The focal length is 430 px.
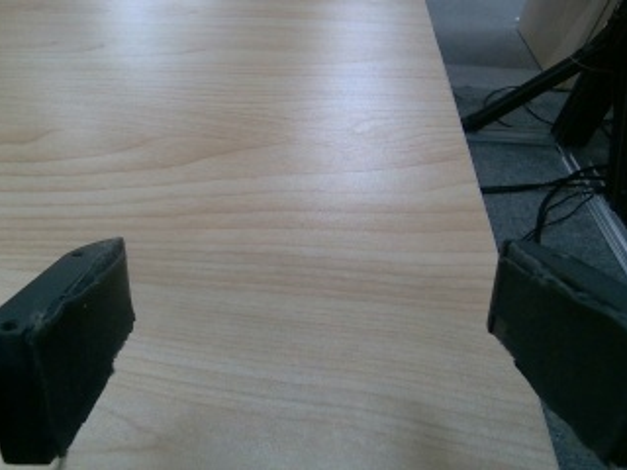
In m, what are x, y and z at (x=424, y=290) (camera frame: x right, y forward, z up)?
(0.037, 0.149, -0.019)

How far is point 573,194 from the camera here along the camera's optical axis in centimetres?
126.0

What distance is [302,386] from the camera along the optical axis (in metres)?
0.122

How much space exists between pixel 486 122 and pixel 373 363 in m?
1.328

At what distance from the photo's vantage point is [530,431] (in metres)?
0.119

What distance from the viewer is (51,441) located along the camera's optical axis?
6.2 cm

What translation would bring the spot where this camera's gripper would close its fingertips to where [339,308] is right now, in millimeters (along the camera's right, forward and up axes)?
(10, 29, -18)

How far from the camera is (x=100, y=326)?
0.076 m

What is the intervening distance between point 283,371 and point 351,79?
0.181m

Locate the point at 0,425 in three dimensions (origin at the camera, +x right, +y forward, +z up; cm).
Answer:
(-4.7, 6.0, -2.9)

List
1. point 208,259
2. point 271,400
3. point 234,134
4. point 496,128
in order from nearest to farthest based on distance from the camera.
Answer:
point 271,400 < point 208,259 < point 234,134 < point 496,128

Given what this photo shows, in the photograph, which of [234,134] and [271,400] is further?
[234,134]

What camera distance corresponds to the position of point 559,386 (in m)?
0.081

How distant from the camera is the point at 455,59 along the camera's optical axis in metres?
1.683

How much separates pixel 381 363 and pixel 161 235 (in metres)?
0.091

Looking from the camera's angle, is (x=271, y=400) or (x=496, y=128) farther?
(x=496, y=128)

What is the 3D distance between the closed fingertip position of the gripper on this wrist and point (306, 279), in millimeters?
37

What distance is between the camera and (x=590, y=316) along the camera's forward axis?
73 millimetres

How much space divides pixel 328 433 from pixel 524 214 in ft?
4.026

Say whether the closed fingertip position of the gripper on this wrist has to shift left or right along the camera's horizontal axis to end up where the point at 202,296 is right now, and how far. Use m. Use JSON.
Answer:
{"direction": "left", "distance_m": 0.036}

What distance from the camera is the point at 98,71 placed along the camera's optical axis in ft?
0.796

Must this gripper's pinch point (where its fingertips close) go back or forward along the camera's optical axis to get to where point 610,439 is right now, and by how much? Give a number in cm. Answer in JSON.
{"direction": "back", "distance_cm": 4.2}

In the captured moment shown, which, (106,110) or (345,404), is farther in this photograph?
(106,110)

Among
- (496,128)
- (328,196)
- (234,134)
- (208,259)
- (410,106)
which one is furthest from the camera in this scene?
(496,128)

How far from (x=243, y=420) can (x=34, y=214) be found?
0.119m

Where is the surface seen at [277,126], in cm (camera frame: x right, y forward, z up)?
(-1.8, 21.1, 5.4)

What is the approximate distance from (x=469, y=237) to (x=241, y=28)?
0.219m
